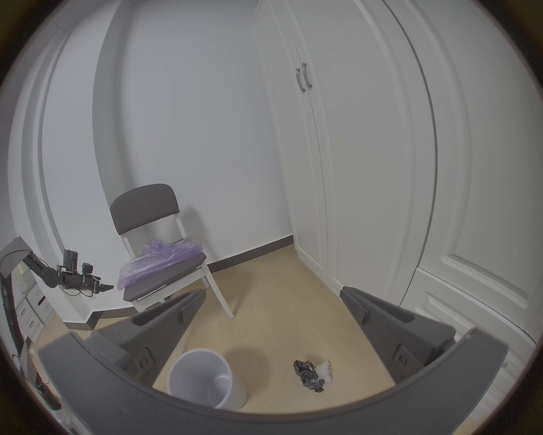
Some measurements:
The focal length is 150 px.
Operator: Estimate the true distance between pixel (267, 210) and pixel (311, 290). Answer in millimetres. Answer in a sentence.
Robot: In the real scene, pixel (267, 210) and pixel (311, 290) are separated by 670 mm, point to point.
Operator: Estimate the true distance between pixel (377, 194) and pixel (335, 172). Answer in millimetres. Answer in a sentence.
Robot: In the real scene, pixel (377, 194) and pixel (335, 172) are separated by 182 mm, point to point.
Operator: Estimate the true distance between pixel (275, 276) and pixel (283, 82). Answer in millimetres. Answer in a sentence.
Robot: In the real scene, pixel (275, 276) and pixel (283, 82) are separated by 1158 mm, point to point.
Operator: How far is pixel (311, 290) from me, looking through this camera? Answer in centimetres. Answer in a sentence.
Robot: Seen from the camera, pixel (311, 290) lies at a depth of 81.6 cm.
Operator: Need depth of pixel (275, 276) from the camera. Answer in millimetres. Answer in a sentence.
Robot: Looking through the camera, pixel (275, 276) is about 994 mm away.
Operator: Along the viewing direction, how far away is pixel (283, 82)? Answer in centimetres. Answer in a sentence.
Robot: Pixel (283, 82) lies at roughly 55.1 cm from the camera.
